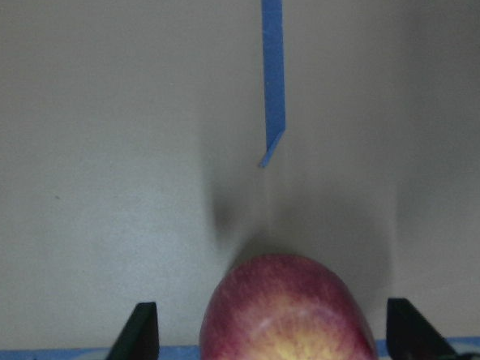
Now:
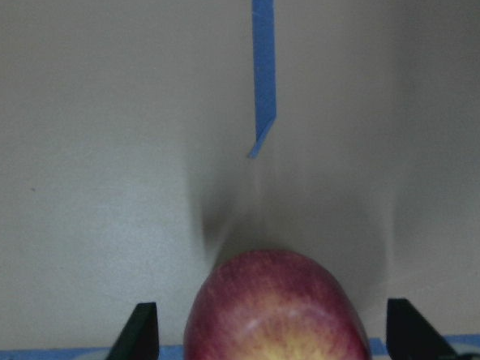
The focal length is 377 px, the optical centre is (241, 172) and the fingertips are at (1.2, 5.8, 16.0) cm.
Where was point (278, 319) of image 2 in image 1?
[289, 318]
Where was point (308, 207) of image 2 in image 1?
[316, 214]
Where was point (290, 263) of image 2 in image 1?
[300, 267]
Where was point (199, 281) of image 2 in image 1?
[212, 284]
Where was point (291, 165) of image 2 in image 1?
[300, 174]
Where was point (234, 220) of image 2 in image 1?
[246, 226]
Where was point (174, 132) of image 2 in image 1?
[189, 143]
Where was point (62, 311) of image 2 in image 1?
[84, 313]
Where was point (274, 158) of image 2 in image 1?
[284, 167]
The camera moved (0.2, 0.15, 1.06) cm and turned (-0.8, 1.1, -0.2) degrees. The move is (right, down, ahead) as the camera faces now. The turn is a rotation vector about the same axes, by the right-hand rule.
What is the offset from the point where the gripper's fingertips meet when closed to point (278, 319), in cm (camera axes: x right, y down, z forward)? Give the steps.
In image 1: (289, 318)
Lens distortion: small
Corrected for the turn = (289, 318) rotated by (0.8, -1.1, 0.2) degrees = (281, 312)
Disparity in y = 312 - 319 = -7 px, too small to triangulate
Depth by eye: about 12.8 cm
Right of the camera = (x - centre x) * depth / focal length = (278 - 241) * 12.8 / 377 = 1.3 cm
Down from the camera = (y - centre y) * depth / focal length = (319 - 172) * 12.8 / 377 = 5.0 cm
From the fingertips = (right, down, depth) - fingertips = (1.3, 5.0, 12.8) - (1.2, 5.8, 16.0) = (0.1, -0.8, -3.2) cm
Is that point where the fingertips would close? maybe
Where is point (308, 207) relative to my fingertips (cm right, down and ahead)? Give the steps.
In image 1: (316, 214)
Lens distortion: small
Corrected for the turn = (316, 214) rotated by (0.8, -1.1, 0.2) degrees = (308, 209)
Disparity in y = 209 - 207 = 2 px, too small to triangulate
Depth by eye: about 18.2 cm
Right of the camera = (x - centre x) * depth / focal length = (308 - 241) * 18.2 / 377 = 3.2 cm
Down from the camera = (y - centre y) * depth / focal length = (207 - 172) * 18.2 / 377 = 1.7 cm
From the fingertips = (right, down, depth) - fingertips = (3.2, 1.7, 18.2) - (1.2, 5.8, 16.0) = (2.0, -4.1, 2.2) cm
Is that point where the fingertips would close? no
